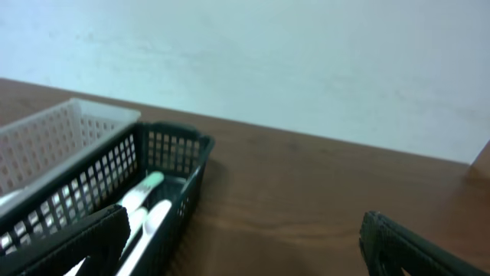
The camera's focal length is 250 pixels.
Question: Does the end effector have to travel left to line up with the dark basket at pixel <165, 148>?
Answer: yes

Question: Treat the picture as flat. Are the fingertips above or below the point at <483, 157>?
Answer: In the picture, the fingertips are below the point at <483, 157>.

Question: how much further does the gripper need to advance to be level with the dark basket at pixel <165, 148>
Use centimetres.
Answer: 26.4 cm from the fingertips.

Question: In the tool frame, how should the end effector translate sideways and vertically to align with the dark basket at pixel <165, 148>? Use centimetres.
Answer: You'd move 11.9 cm left and 10.1 cm down.

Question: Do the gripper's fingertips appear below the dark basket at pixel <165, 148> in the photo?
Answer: Yes.

